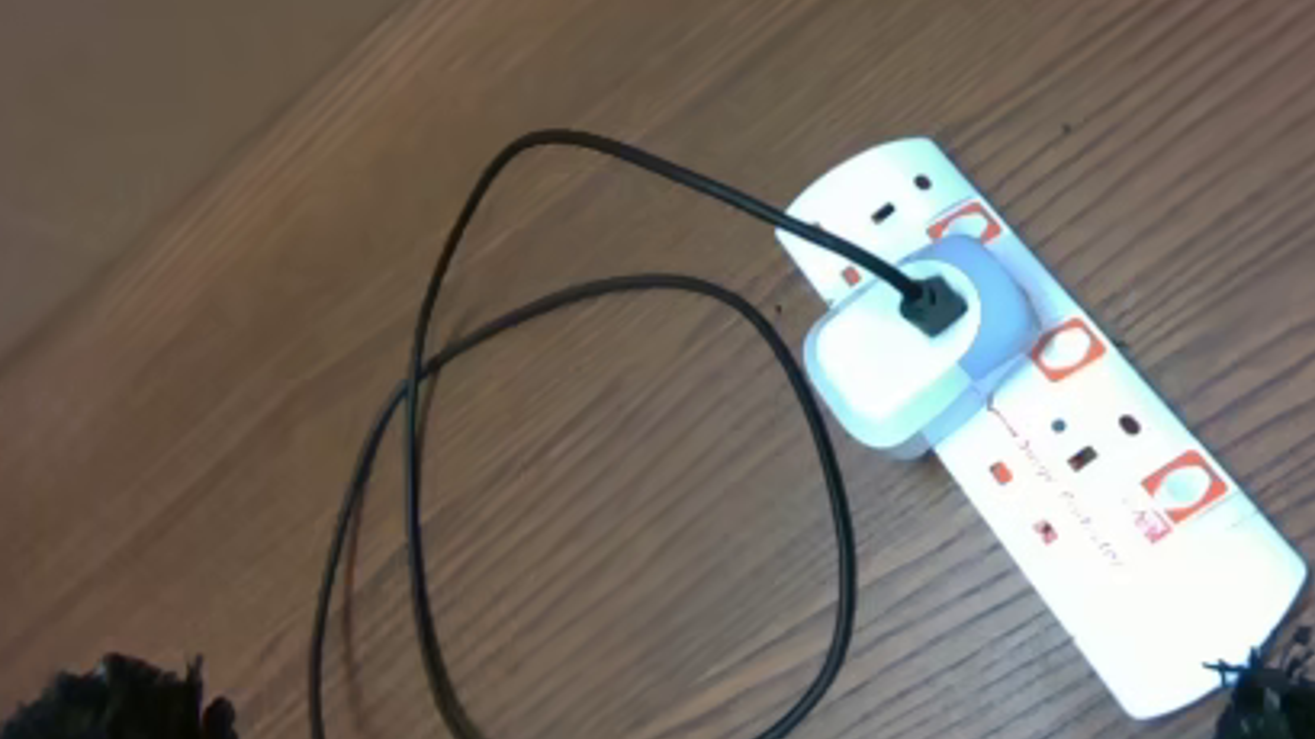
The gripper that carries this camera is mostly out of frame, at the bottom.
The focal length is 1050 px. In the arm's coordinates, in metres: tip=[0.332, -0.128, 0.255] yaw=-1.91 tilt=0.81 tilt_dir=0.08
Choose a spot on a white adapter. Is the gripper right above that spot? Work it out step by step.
White adapter: pixel (895, 358)
Where the gripper would land: (1049, 677)
Error right in the image ≈ -0.031 m
Error up in the image ≈ 0.093 m
Image right, in the arm's axes = (cos(yaw), sin(yaw)) = (cos(-1.91), sin(-1.91)) = (-0.333, -0.943)
Image up, in the arm's axes = (-sin(yaw), cos(yaw)) = (0.943, -0.333)
Move = error right · image right + error up · image up = -0.031 · (-0.333, -0.943) + 0.093 · (0.943, -0.333) = (0.098, -0.002) m
New position = tip + move = (0.332, -0.128) + (0.098, -0.002) = (0.430, -0.130) m
Length of the move = √(0.098² + (-0.002)²) = 0.098 m
Lined up (within 0.02 m)? 0.098 ≥ 0.02, so no
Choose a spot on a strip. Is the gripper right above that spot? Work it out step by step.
Strip: pixel (1062, 441)
Where the gripper would land: (1049, 677)
Error right in the image ≈ 0.013 m
Error up in the image ≈ 0.069 m
Image right, in the arm's axes = (cos(yaw), sin(yaw)) = (cos(-1.91), sin(-1.91)) = (-0.333, -0.943)
Image up, in the arm's axes = (-sin(yaw), cos(yaw)) = (0.943, -0.333)
Move = error right · image right + error up · image up = 0.013 · (-0.333, -0.943) + 0.069 · (0.943, -0.333) = (0.061, -0.035) m
New position = tip + move = (0.332, -0.128) + (0.061, -0.035) = (0.393, -0.163) m
Length of the move = √(0.061² + (-0.035)²) = 0.070 m
Lined up (within 0.02 m)? 0.070 ≥ 0.02, so no
